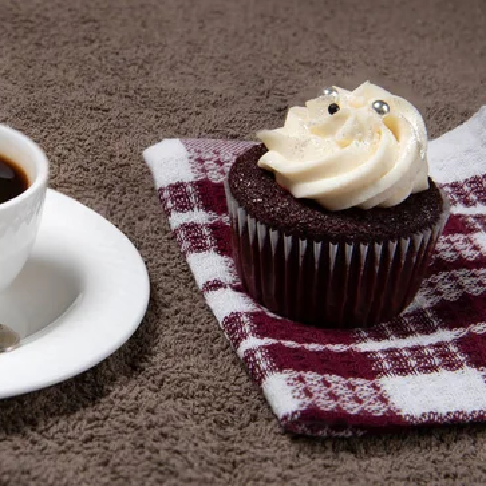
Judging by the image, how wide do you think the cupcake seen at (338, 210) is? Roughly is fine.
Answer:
3 in
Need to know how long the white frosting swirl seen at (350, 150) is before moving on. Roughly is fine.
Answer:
2 in
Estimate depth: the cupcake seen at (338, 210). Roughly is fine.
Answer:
19 in
